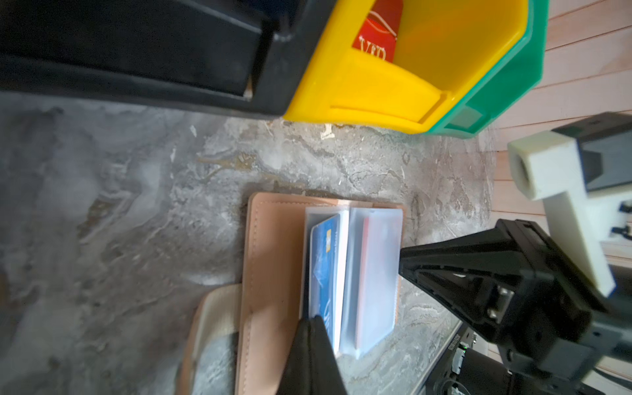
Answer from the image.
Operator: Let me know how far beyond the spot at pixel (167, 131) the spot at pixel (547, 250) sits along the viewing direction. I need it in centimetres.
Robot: 6.9 cm
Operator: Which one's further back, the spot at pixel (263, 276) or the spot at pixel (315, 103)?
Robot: The spot at pixel (263, 276)
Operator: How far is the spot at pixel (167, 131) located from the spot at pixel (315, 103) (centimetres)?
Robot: 5.6 cm
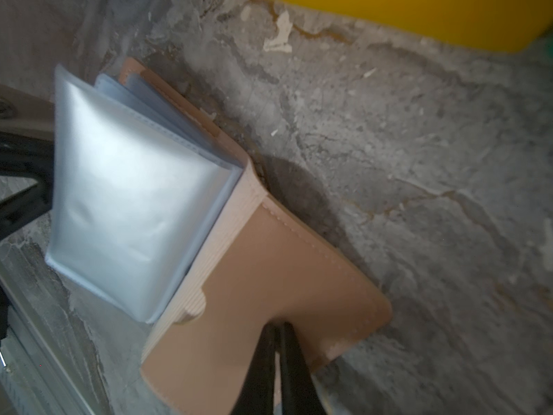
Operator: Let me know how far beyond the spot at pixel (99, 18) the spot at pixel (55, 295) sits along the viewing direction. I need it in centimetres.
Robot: 6.6 cm
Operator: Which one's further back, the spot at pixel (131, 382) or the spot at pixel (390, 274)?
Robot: The spot at pixel (131, 382)
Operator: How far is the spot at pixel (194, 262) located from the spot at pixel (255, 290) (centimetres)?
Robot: 3.4 cm
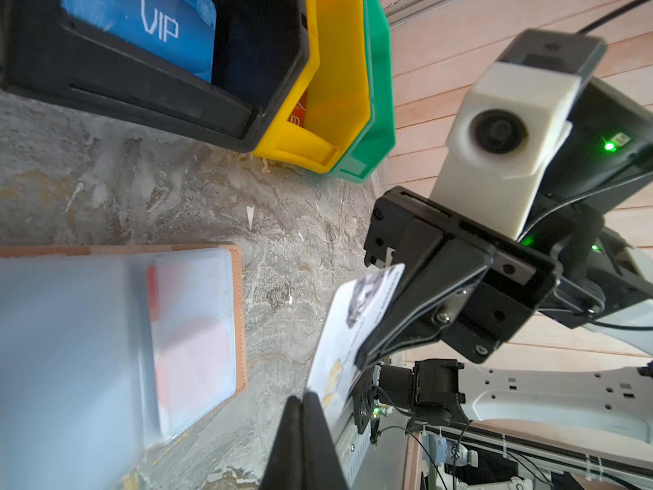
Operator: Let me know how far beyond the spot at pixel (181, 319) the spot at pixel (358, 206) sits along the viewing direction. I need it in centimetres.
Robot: 32.6 cm
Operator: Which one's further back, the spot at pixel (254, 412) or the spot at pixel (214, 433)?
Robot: The spot at pixel (254, 412)
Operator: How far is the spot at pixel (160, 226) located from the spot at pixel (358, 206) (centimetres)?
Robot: 36.0 cm
